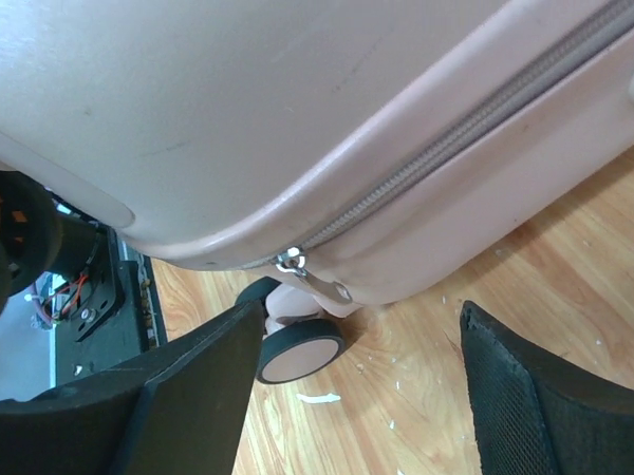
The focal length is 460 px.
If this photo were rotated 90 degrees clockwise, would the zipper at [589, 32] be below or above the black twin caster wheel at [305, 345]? Below.
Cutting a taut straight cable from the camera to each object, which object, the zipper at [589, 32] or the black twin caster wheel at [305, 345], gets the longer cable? The black twin caster wheel.
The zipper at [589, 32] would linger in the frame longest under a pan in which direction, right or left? Right.
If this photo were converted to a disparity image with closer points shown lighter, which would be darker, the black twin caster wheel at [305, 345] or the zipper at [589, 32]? The black twin caster wheel.
